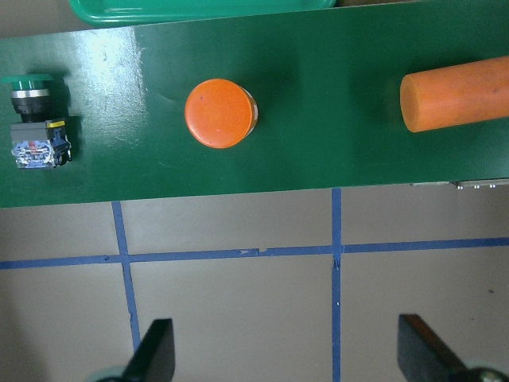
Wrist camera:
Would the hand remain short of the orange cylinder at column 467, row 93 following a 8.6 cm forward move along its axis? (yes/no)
Yes.
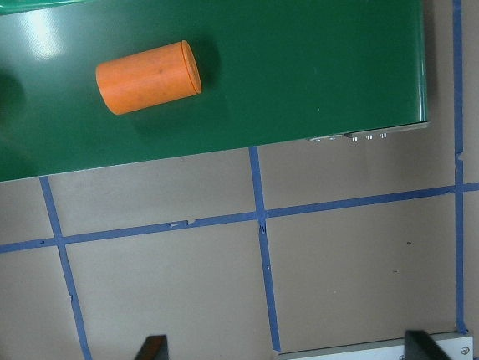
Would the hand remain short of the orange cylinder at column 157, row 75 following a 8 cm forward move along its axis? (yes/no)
Yes.
